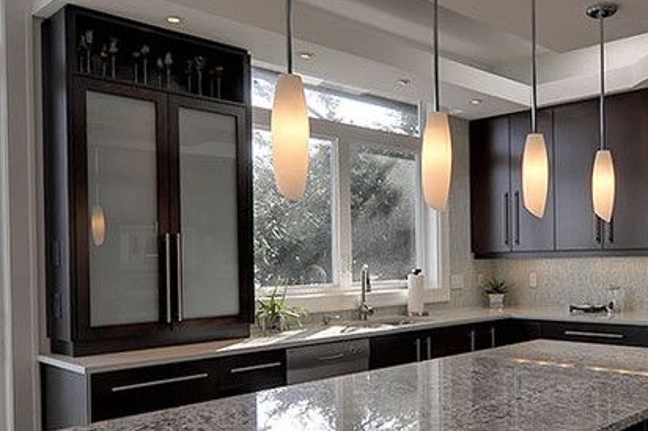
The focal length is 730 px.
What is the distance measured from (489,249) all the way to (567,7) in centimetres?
279

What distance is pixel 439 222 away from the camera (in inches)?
221

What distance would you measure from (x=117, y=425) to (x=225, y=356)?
1.53 meters

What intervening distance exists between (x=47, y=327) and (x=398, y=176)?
2678 mm

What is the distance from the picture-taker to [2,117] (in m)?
3.69

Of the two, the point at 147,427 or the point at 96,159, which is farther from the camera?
the point at 96,159

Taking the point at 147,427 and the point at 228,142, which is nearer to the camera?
the point at 147,427

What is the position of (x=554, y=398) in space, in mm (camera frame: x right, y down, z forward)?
(720, 572, 2161)

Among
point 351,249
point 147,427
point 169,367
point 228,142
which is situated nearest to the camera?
point 147,427

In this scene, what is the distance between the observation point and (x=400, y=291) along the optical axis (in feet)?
17.3

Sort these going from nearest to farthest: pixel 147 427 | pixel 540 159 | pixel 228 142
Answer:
pixel 147 427, pixel 540 159, pixel 228 142

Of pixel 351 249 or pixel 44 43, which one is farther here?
pixel 351 249

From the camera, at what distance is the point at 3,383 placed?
3.62 m

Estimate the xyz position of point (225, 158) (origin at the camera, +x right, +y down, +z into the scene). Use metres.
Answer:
(-0.49, -0.30, 4.12)

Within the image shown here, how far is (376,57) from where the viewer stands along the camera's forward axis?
4242 millimetres

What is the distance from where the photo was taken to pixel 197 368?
357cm

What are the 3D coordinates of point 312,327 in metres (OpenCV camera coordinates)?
(-0.05, 0.70, 4.52)

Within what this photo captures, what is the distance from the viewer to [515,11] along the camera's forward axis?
3.23 metres

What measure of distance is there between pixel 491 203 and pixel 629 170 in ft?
3.92

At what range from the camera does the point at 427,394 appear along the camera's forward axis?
2.37m

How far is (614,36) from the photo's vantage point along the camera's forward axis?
138 inches

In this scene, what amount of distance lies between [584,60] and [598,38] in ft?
6.52

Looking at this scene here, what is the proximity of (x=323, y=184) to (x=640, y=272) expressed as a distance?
236cm
